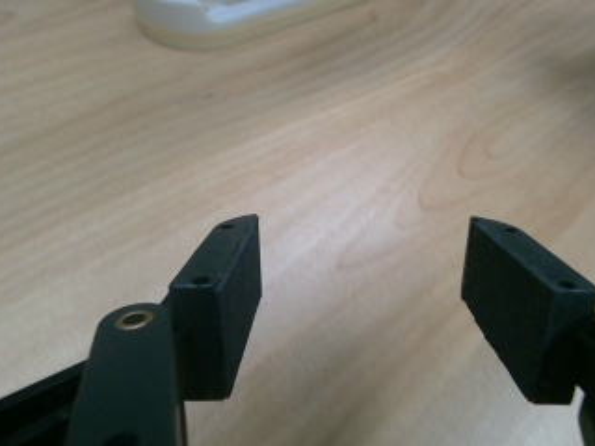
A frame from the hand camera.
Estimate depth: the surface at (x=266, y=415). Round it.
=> 4 in.
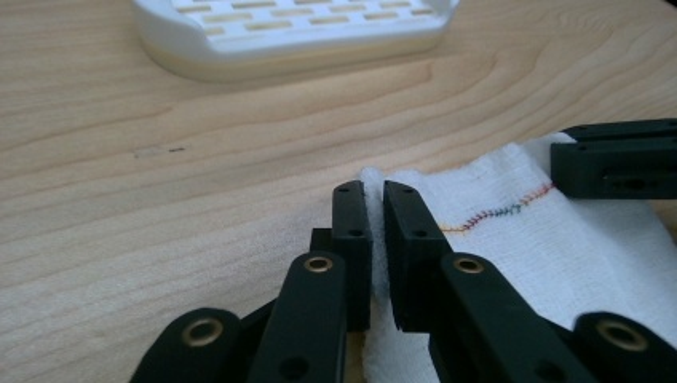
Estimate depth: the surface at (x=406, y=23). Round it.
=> 7 in.
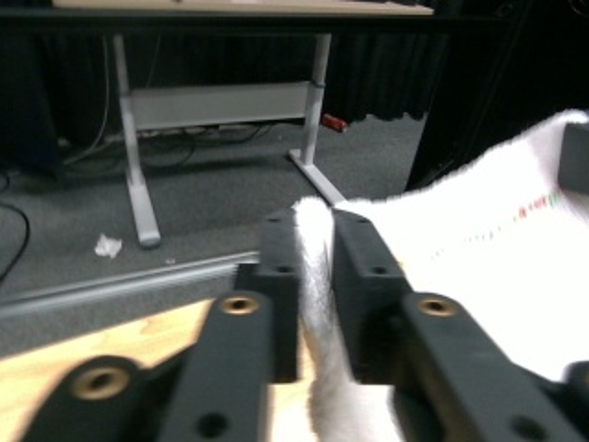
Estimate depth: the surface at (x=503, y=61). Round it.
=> 47 in.
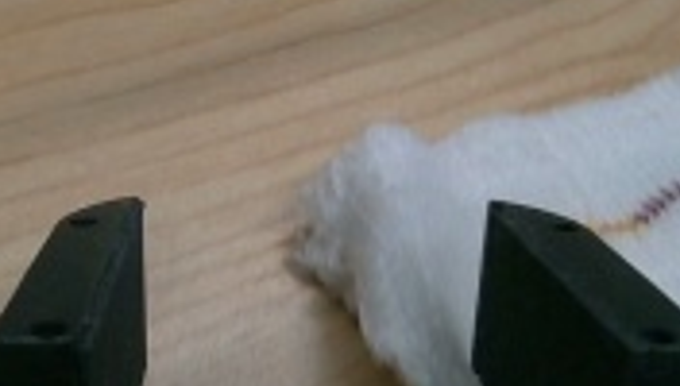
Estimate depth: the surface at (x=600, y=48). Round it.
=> 7 in.
